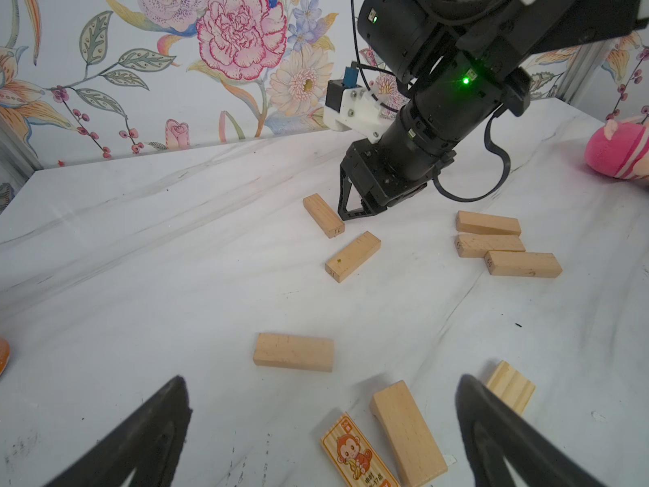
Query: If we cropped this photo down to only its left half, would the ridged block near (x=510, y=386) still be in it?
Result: no
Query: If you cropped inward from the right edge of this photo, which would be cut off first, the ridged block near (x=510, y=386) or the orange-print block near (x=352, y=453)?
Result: the ridged block
